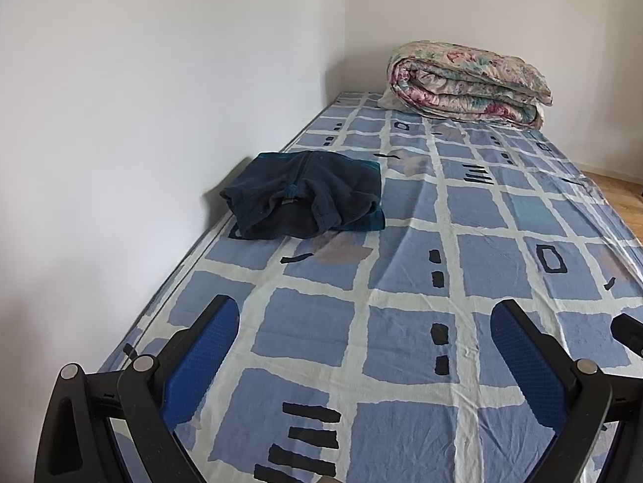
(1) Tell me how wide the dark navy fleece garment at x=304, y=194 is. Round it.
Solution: 29 centimetres
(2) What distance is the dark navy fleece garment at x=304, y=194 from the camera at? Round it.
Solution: 54 centimetres
